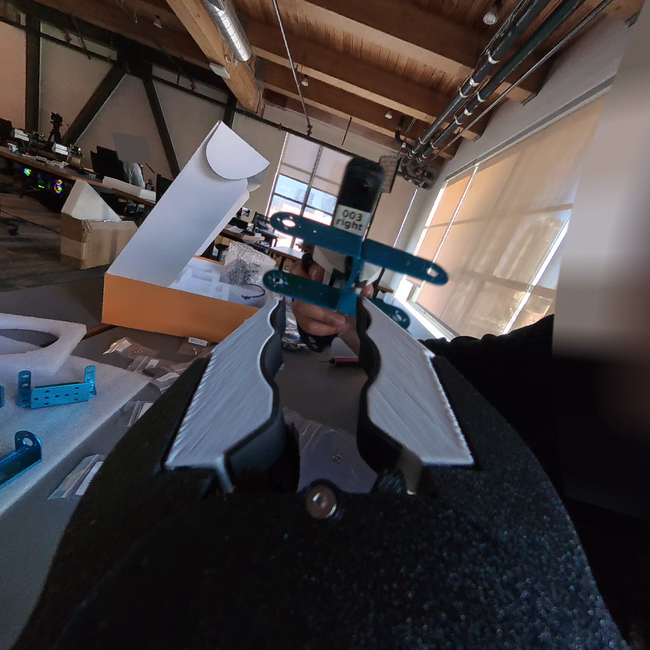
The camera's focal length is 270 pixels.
If I'm looking through this camera, how far away is the point at (x=476, y=372)?
a. 75.4 centimetres
b. 126.2 centimetres
c. 211.2 centimetres
d. 45.1 centimetres
d
How far do you reckon the point at (x=499, y=391) is from the point at (x=205, y=372)?
a. 64.4 centimetres
b. 32.1 centimetres
c. 22.7 centimetres
d. 45.5 centimetres
d
Using depth, how far is the point at (x=562, y=27) from the point at (x=476, y=372)?
a. 721.3 centimetres
b. 387.4 centimetres
b
What depth would a depth sensor at the camera report for the point at (x=205, y=372)?
a. 17.5 centimetres
b. 8.6 centimetres
b
Distance between the point at (x=61, y=348) and the point at (x=95, y=200) please
a. 542.9 centimetres
b. 298.0 centimetres
c. 989.0 centimetres
d. 1801.8 centimetres
b
How far away does the point at (x=61, y=348) sit from the point where this was shot?
a. 21.2 centimetres
b. 32.8 centimetres
b
